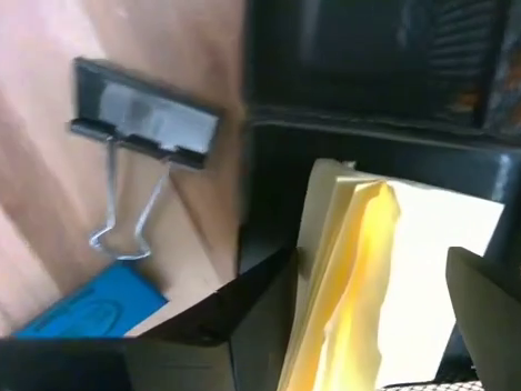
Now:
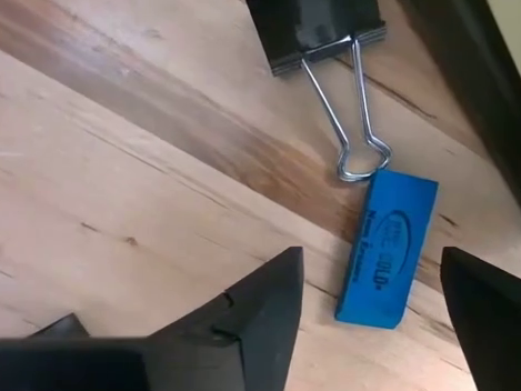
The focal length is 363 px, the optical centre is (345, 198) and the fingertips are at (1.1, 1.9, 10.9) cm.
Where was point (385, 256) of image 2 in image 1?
[80, 327]
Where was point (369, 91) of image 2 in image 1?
[167, 195]
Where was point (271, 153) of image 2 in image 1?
[39, 181]
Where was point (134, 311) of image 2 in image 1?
out of view
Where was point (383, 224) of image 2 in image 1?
[94, 305]
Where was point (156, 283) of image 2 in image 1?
out of view
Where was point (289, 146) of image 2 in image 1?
[62, 187]
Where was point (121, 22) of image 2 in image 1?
out of view
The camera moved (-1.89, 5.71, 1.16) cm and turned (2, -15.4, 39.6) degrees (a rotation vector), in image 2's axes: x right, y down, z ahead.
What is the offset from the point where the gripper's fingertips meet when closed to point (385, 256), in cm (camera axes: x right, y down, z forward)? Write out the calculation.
In image 1: (80, 327)
Lens distortion: small
Corrected for the turn = (80, 327) rotated by (-2, 15.4, -39.6) degrees = (325, 424)
Shift in y = 424 - 256 = 168 px
Pixels from centre = 424 - 198 = 226 px
Depth = (focal length * move down - pixels from centre * move ahead) / shift = (363 * 5.71 - 226 * 1.16) / 168 = (2072.73 - 262.16) / 168 = 1810.57 / 168 = 10.8 cm
Right of the camera = (x - centre x) * depth / focal length = (385 - 345) * 10.8 / 363 = 1.2 cm
Down from the camera = (y - centre y) * depth / focal length = (256 - 198) * 10.8 / 363 = 1.7 cm
Offset = (right, down, depth) - fingertips = (1.2, 1.7, 10.8) - (1.1, 1.9, 10.9) = (0.1, -0.2, -0.1) cm
Is that point where the fingertips would close? yes
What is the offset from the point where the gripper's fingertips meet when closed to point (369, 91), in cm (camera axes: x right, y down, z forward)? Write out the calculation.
In image 1: (167, 195)
Lens distortion: small
Corrected for the turn = (167, 195) rotated by (-2, 15.4, -39.6) degrees = (308, 281)
Shift in y = 281 - 91 = 190 px
Pixels from centre = 281 - 198 = 83 px
Depth = (focal length * move down - pixels from centre * move ahead) / shift = (363 * 5.71 - 83 * 1.16) / 190 = (2072.73 - 96.28) / 190 = 1976.45 / 190 = 10.4 cm
Right of the camera = (x - centre x) * depth / focal length = (369 - 345) * 10.4 / 363 = 0.7 cm
Down from the camera = (y - centre y) * depth / focal length = (91 - 198) * 10.4 / 363 = -3.1 cm
Offset = (right, down, depth) - fingertips = (0.7, -3.1, 10.4) - (1.1, 1.9, 10.9) = (-0.4, -5.0, -0.5) cm
Is that point where the fingertips would close? no
